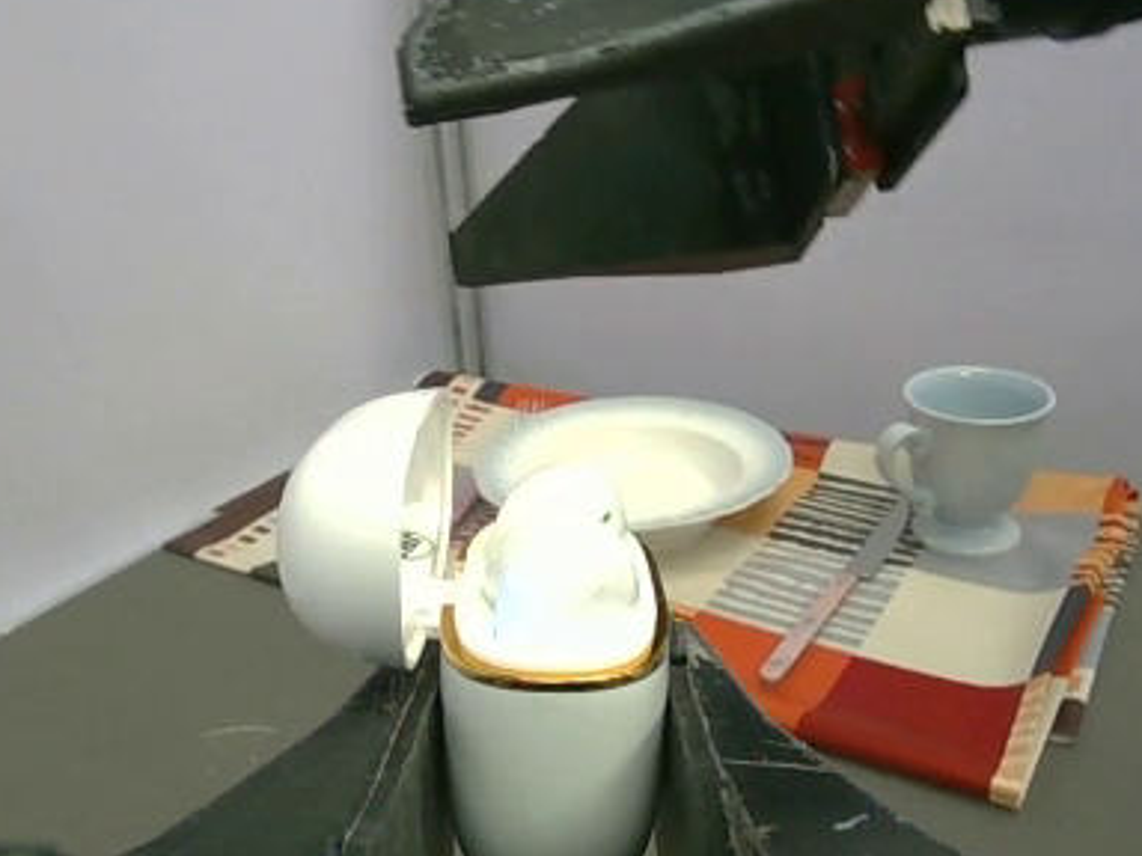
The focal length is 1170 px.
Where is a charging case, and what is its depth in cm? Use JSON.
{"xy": [554, 741], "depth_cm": 10.6}
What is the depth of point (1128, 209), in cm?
71.8
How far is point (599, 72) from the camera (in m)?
0.172
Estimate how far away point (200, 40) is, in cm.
77.3
